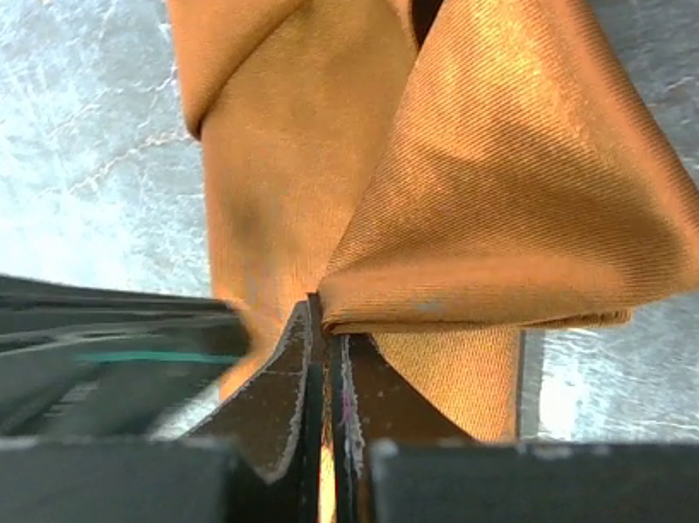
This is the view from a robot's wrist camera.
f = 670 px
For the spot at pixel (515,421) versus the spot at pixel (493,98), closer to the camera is the spot at pixel (493,98).
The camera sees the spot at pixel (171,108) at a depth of 0.207 m.
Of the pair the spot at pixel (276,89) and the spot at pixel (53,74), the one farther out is the spot at pixel (53,74).
